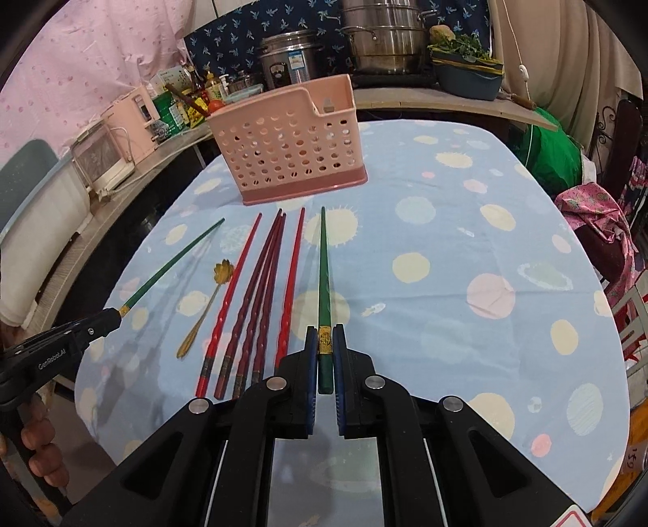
- How far does point (337,93) lie from the point of view of this shot?
(a) 13.3 cm (b) 27.3 cm
- (b)
- How far does point (520,365) lie from the point of view of this shot?
(a) 32.9 cm (b) 50.5 cm (c) 21.5 cm (d) 14.0 cm
- (d)
- How far does point (433,415) lie from the point of view of this shot?
(a) 6.4 cm (b) 27.5 cm (c) 56.9 cm (d) 13.3 cm
- (a)
- How far does point (427,67) lie from the point of view of this shot?
(a) 22.6 cm (b) 36.4 cm (c) 94.7 cm (d) 58.7 cm
- (d)
- How far does point (339,253) lie from the point of view of this shot?
(a) 5.4 cm (b) 11.7 cm (c) 2.5 cm (d) 25.2 cm
- (d)
- How far does point (289,246) lie from the point of view of this shot?
(a) 41.4 cm (b) 18.1 cm (c) 27.4 cm
- (c)
- Is distance camera to point (327,153) smaller than 12 cm?
(a) No (b) Yes
- (a)
